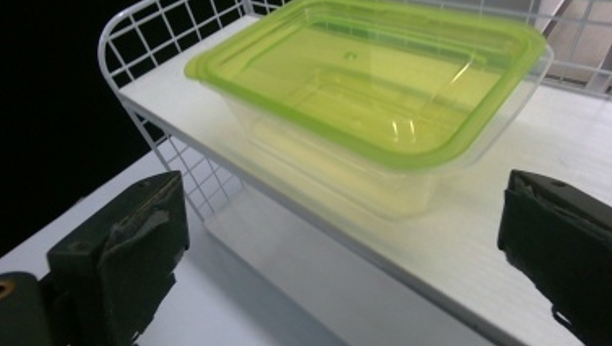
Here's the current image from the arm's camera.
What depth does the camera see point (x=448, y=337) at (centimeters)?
around 29.0 centimeters

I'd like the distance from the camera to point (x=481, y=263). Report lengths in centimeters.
around 13.8 centimeters

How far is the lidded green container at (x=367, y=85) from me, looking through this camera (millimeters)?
around 191 millimeters

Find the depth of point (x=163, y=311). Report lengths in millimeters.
around 372 millimeters

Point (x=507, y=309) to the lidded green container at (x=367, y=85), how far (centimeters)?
around 12.3 centimeters

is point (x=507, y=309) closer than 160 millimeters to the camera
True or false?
true

